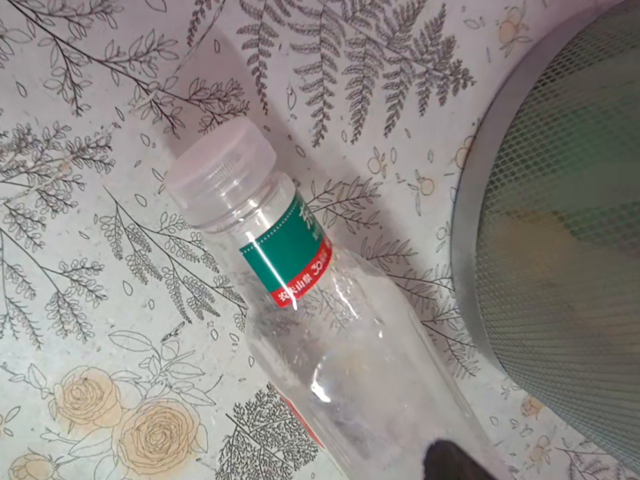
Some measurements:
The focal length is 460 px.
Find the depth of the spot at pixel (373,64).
21.7 cm
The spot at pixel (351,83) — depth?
21.4 cm
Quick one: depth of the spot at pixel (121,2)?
15.7 cm
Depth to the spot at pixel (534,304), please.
22.4 cm
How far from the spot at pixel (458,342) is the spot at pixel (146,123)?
20.8 cm
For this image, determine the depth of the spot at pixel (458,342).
29.2 cm
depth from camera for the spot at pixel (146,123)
17.4 cm
